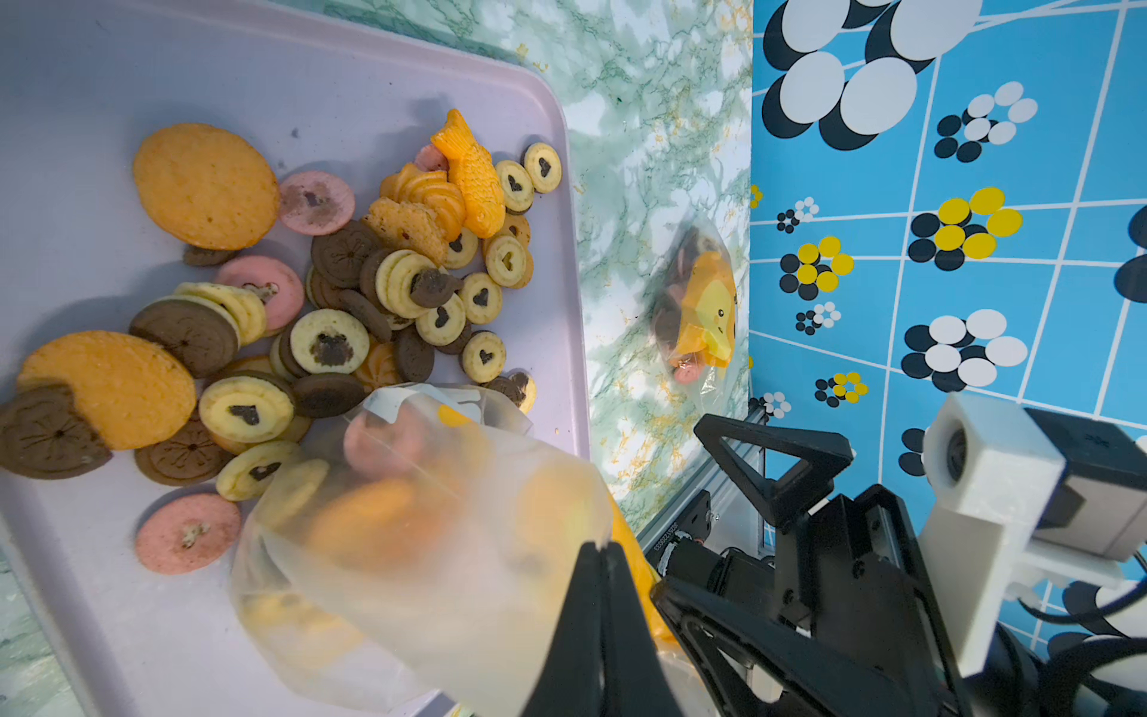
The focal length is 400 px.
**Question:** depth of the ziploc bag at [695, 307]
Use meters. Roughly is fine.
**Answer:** 0.40 meters

